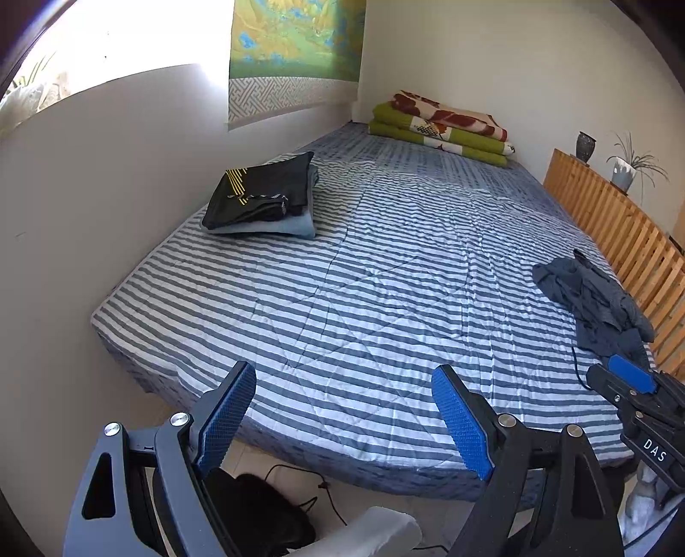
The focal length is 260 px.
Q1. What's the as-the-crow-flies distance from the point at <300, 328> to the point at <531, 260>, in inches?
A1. 23.3 in

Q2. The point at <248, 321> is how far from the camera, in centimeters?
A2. 38.7 cm

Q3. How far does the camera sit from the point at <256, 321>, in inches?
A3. 15.3 in

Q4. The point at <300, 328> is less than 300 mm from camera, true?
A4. Nope

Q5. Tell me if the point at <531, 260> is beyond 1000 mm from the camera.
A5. Nope

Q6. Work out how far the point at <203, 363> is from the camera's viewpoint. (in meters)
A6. 0.325 m

